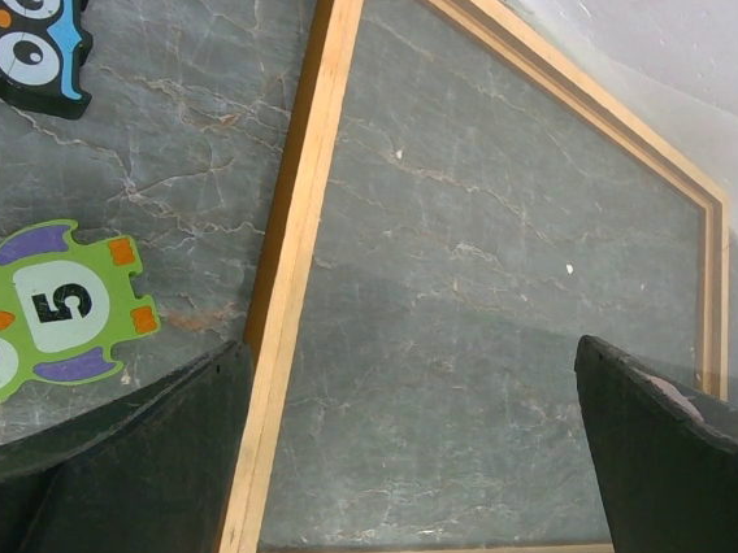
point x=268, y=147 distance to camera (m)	0.261
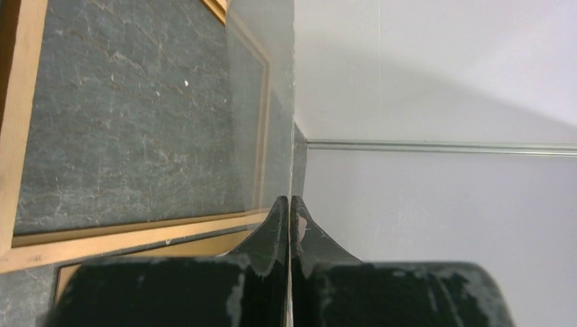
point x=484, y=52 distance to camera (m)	0.527
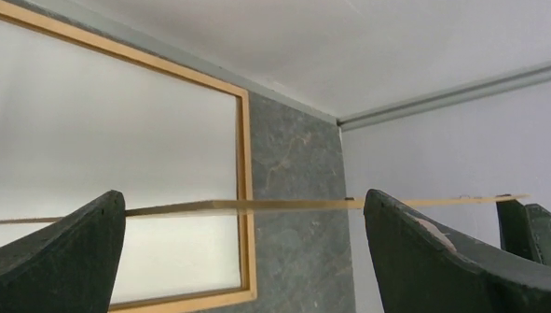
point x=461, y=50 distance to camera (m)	0.690
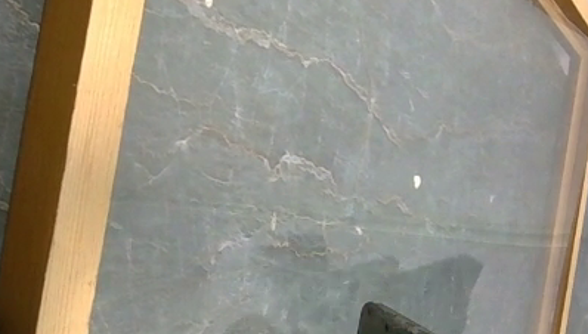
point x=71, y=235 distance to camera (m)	0.140
